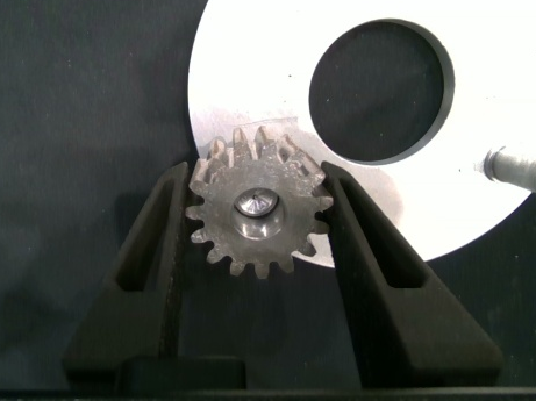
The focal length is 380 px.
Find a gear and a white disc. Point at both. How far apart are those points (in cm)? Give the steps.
Gear: at (257, 179), depth ≈ 10.4 cm
White disc: at (500, 28), depth ≈ 12.5 cm
Gap in the image plane ≈ 9.8 cm
Depth gap = 12.5 - 10.4 = 2.1 cm
Straight-line distance = sqrt(gap in the image plane^2 + depth gap^2) = sqrt(9.8^2 + 2.1^2) = 10.0 cm
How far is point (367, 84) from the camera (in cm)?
13.9
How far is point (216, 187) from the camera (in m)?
0.10
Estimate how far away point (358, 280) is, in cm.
8.6
